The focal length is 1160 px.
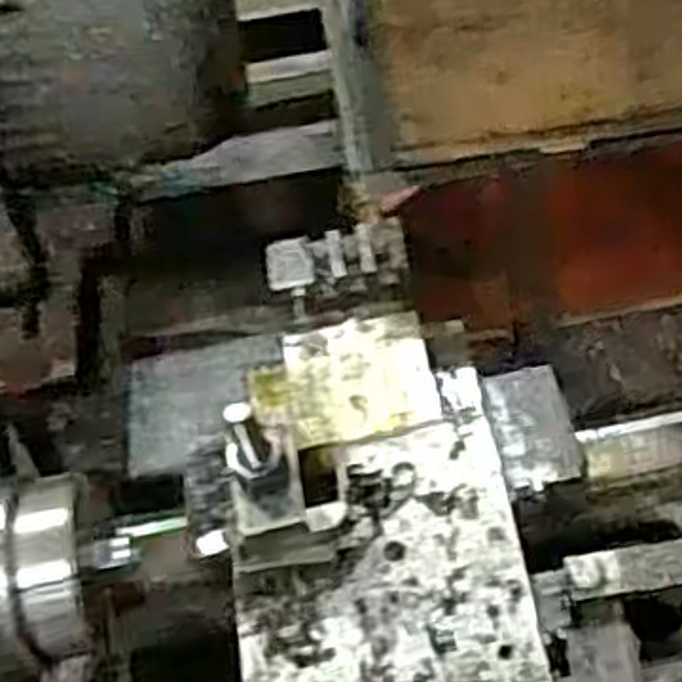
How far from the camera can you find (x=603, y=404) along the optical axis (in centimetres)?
73.0

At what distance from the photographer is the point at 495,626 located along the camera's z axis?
442 millimetres

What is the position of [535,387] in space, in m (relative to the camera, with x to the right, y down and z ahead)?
(0.097, 0.023, 0.573)

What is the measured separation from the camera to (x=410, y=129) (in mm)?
602

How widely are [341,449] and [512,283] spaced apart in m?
0.265

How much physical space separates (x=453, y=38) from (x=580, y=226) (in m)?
0.184

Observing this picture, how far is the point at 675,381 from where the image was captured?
73.8 centimetres

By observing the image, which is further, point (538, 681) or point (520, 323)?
point (520, 323)

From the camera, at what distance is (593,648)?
487 millimetres

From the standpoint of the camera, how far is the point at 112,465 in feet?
2.573

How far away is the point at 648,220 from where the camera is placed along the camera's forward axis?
0.705 meters

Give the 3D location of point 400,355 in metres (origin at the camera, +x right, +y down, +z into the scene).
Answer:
(0.030, 0.007, 0.574)

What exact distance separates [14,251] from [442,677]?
34.5 centimetres

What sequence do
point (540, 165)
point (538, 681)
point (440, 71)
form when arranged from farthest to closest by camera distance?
1. point (540, 165)
2. point (440, 71)
3. point (538, 681)

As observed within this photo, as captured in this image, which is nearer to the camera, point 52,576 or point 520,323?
point 52,576

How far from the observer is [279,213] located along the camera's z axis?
1.437 metres

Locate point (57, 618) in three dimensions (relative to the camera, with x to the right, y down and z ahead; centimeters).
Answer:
(-9.9, 9.9, 44.2)

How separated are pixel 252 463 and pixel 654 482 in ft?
0.716

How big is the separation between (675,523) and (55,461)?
0.401 metres

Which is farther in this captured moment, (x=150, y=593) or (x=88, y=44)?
(x=88, y=44)

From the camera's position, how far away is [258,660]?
1.489 ft

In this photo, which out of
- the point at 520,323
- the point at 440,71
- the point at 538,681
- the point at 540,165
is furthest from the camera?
the point at 520,323

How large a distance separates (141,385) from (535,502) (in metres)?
0.662
